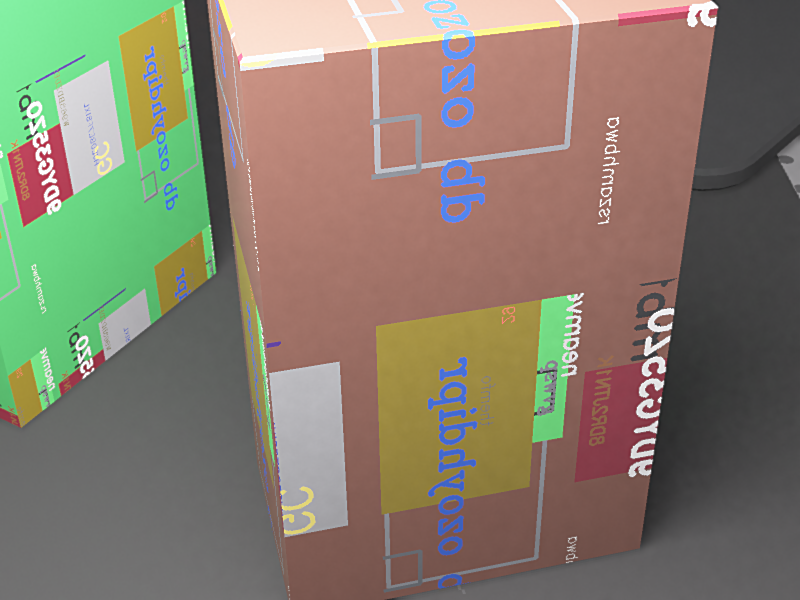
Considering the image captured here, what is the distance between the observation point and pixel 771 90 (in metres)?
0.543

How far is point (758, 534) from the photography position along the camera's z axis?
34.9 cm

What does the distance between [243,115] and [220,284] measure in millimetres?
211

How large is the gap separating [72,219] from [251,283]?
11.3 centimetres

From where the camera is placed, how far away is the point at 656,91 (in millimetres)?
260

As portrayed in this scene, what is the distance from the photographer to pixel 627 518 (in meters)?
0.336

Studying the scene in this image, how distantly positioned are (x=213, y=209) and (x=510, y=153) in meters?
0.249

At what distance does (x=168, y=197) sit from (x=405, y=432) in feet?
0.510

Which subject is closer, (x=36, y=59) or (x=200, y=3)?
(x=36, y=59)

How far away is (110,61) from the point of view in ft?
1.222

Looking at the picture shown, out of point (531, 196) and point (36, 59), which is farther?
point (36, 59)

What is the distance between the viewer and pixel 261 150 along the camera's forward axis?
9.68 inches

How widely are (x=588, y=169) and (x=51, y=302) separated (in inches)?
7.38

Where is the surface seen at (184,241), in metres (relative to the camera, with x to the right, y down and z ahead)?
(-0.074, -0.020, 0.431)

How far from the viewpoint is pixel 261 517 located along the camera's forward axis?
14.05 inches

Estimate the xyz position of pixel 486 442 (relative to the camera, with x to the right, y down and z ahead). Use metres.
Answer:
(0.021, 0.035, 0.307)

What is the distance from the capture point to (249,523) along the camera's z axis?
35.5cm

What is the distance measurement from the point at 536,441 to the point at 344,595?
65 millimetres

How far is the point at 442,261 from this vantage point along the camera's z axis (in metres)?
0.272

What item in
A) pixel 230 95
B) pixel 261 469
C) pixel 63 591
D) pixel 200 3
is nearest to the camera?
pixel 230 95

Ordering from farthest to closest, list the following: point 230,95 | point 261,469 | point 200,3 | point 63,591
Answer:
point 200,3 → point 261,469 → point 63,591 → point 230,95

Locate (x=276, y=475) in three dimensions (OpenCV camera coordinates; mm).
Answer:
(-30, 42, 304)

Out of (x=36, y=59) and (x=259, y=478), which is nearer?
(x=36, y=59)
